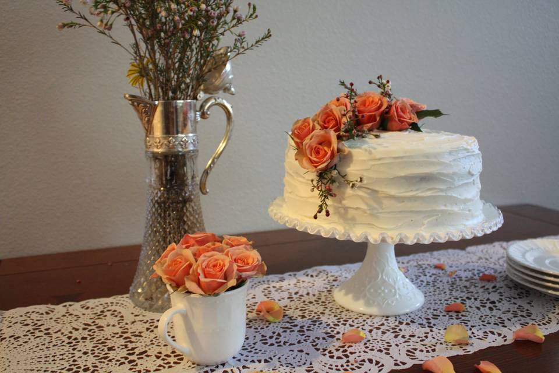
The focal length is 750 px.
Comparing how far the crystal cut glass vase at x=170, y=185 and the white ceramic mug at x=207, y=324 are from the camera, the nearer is the white ceramic mug.
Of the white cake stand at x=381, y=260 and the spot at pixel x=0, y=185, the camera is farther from the spot at pixel x=0, y=185.
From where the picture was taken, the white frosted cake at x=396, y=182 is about 88.7 centimeters away.
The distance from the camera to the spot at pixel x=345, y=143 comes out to 91.4 centimeters.
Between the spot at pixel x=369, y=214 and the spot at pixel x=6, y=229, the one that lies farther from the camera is the spot at pixel x=6, y=229.
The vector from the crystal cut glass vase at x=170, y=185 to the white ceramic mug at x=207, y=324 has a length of 21.5 centimeters.
